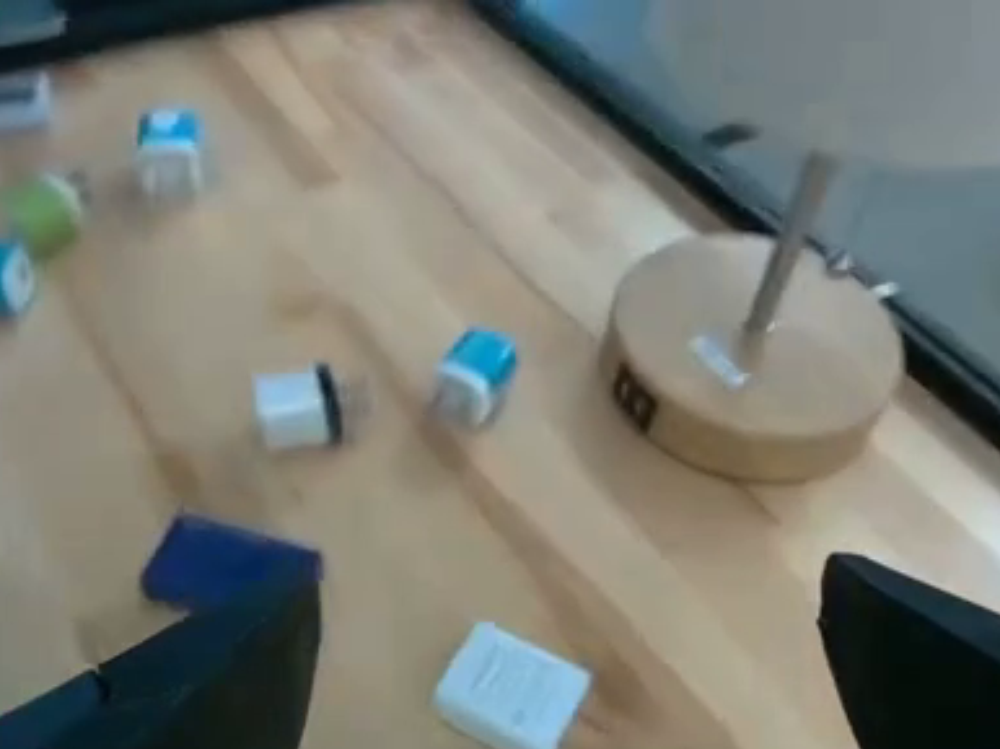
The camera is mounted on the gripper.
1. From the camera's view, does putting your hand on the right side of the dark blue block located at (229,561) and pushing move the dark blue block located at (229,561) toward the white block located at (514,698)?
No.
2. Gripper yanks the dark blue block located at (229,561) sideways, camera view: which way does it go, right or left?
Right.
